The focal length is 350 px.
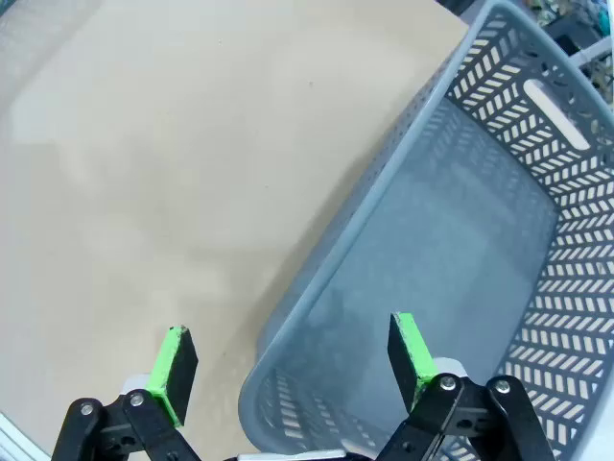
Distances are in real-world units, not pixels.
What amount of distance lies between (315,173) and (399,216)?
74 mm

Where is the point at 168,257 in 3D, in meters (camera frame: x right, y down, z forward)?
(-0.099, 0.013, 0.237)

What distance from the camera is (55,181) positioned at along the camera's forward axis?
224 mm

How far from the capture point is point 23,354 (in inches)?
7.98

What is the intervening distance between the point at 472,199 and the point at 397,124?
93 millimetres

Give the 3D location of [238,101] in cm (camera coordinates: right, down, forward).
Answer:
(-5.4, -11.0, 25.9)

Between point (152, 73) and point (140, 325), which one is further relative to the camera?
point (152, 73)

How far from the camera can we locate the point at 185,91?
252 millimetres

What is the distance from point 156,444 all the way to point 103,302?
18.9cm

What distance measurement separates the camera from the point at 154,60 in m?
0.25

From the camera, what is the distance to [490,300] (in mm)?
277

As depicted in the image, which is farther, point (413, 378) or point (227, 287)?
point (227, 287)

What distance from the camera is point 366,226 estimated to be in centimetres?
26.2

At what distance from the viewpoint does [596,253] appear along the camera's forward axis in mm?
233

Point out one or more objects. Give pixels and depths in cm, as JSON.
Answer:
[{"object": "table", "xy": [144, 144], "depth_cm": 24.2}]

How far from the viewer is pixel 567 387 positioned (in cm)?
18.9

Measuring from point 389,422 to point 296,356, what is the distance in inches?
3.80

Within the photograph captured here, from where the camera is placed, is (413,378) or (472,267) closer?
(413,378)
